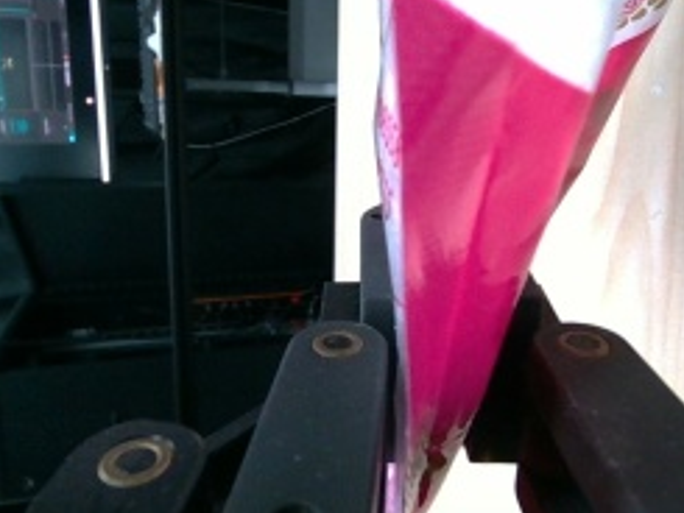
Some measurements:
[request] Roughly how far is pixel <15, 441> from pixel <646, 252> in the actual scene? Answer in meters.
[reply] 1.788 m
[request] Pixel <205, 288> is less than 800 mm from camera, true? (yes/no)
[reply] no
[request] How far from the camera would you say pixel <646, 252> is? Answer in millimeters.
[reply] 203 mm
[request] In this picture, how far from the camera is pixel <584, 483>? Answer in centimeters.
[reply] 6.1 cm
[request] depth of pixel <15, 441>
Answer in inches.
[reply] 64.5 in
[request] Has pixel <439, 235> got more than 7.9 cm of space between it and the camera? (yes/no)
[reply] no
